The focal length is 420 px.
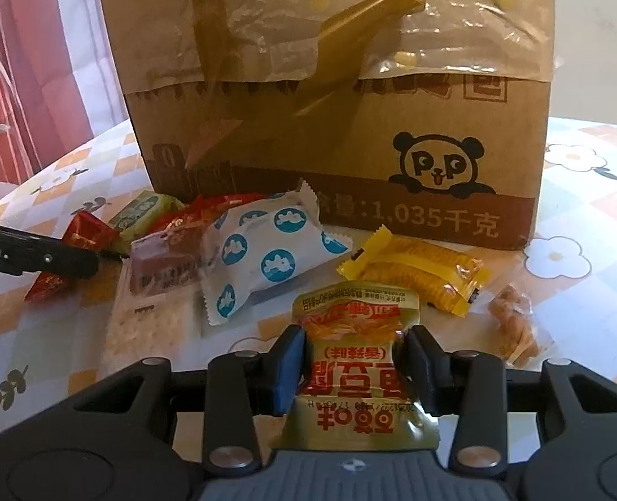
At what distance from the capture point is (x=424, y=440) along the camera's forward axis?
0.11 m

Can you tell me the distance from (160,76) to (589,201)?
30.4 cm

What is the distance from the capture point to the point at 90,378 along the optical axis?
190 mm

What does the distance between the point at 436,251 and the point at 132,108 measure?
0.809 ft

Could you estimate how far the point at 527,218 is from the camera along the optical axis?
0.20m

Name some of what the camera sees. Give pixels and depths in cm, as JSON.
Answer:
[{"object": "cardboard box", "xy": [335, 86], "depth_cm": 18.8}, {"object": "white blue-spotted pack", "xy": [261, 255], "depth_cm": 20.6}, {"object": "gold packet", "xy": [357, 368], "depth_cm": 12.1}]

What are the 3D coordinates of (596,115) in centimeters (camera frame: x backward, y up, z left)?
(-115.2, 46.4, -98.6)

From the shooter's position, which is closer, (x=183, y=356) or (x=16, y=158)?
(x=183, y=356)

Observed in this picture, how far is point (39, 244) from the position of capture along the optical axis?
19.6 cm

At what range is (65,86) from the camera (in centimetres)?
55.1

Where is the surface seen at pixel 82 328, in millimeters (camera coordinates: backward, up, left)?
(-224, -47, 137)

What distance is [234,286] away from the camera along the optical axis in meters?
0.20

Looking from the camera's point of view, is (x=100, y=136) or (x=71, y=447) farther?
(x=100, y=136)

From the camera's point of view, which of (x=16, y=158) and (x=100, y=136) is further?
(x=100, y=136)

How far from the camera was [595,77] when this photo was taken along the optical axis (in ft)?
3.52

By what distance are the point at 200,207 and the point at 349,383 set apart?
20.0 centimetres

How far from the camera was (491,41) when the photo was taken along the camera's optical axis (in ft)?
0.50

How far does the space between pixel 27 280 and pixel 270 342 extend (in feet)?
0.74
